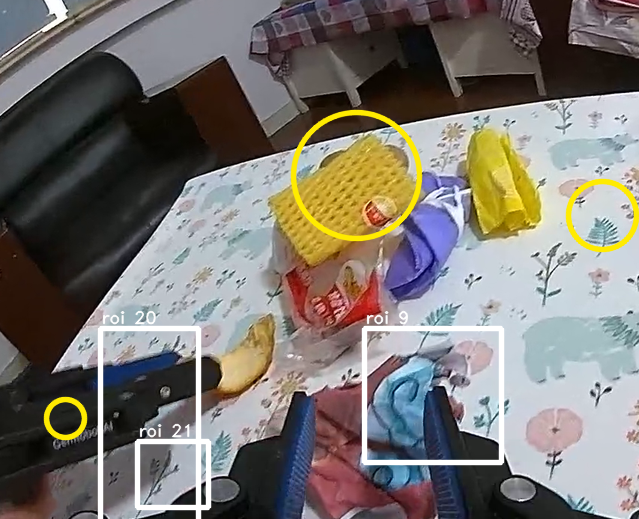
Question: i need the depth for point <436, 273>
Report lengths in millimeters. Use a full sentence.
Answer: The distance from the camera to point <436, 273> is 243 millimetres.

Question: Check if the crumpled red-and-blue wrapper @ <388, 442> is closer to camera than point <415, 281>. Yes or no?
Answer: Yes.

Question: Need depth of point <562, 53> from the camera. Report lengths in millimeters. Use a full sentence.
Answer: Looking through the camera, point <562, 53> is about 1159 millimetres away.

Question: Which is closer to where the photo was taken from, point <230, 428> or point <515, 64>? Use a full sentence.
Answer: In the depth comparison of point <230, 428> and point <515, 64>, the closer one is point <230, 428>.

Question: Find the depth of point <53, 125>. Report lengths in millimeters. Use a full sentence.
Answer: The depth of point <53, 125> is 1340 millimetres.

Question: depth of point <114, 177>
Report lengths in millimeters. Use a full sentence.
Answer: The image puts point <114, 177> at a depth of 1402 millimetres.

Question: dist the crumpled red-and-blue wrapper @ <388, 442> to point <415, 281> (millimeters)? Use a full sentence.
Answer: The direct distance between the crumpled red-and-blue wrapper @ <388, 442> and point <415, 281> works out to 111 millimetres.

